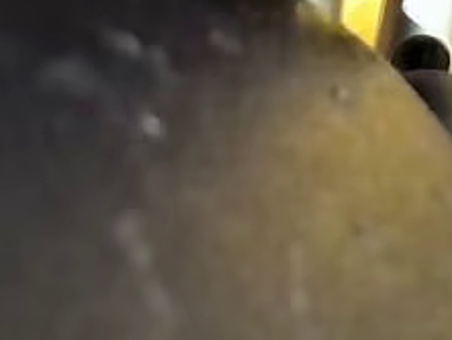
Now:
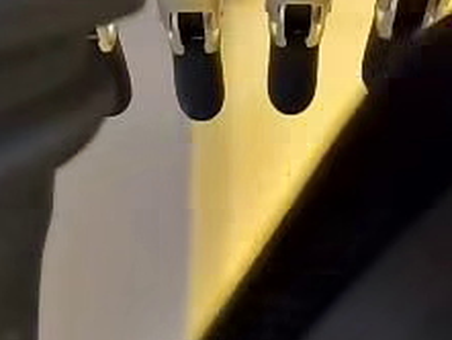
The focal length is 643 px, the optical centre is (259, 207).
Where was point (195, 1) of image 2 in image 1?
moved
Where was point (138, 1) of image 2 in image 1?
on the gripper
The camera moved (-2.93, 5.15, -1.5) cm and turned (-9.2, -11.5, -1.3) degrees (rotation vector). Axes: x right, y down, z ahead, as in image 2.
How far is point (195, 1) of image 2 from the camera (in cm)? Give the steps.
Match in image 1: it moved, so can't triangulate
Estimated depth ≈ 14.5 cm
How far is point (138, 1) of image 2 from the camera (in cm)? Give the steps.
Match in image 1: it moves with the camera, so can't triangulate
Estimated depth ≈ 6.4 cm
